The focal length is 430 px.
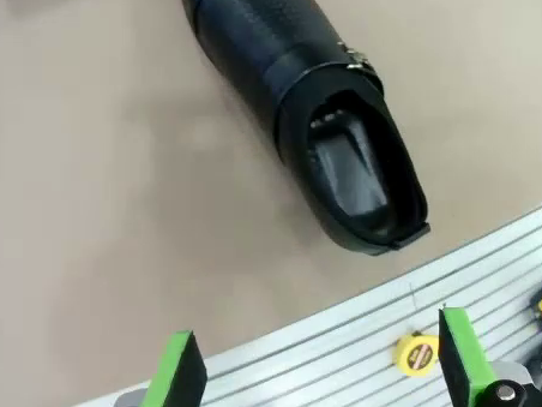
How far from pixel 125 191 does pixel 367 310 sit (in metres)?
0.338

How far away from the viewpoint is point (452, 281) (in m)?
0.539

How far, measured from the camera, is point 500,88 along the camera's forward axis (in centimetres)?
36.4

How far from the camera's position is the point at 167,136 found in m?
0.307

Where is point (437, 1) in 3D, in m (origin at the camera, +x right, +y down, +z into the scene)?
(0.144, -0.180, 0.340)

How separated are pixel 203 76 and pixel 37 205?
0.507 ft

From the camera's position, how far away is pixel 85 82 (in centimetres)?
28.8

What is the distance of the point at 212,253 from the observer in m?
0.325

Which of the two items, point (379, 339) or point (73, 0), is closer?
point (73, 0)

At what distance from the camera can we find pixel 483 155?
0.367 metres

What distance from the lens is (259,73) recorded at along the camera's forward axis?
0.245 m

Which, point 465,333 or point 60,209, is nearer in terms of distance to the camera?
point 465,333

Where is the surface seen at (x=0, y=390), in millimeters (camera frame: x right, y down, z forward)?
(-236, 157, 300)

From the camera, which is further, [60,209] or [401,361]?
[401,361]

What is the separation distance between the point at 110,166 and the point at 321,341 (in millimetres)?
336

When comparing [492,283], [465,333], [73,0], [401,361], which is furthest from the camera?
[492,283]

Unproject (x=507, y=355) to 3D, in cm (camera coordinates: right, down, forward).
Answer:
(36.7, 24.1, 58.5)

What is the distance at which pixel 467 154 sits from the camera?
363 mm

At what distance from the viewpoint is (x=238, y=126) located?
317mm

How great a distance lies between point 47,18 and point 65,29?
18 mm

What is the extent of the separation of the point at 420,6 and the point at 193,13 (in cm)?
19.7

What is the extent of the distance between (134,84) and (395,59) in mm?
207

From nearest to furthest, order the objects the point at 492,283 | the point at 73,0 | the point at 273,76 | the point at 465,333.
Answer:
the point at 465,333
the point at 273,76
the point at 73,0
the point at 492,283
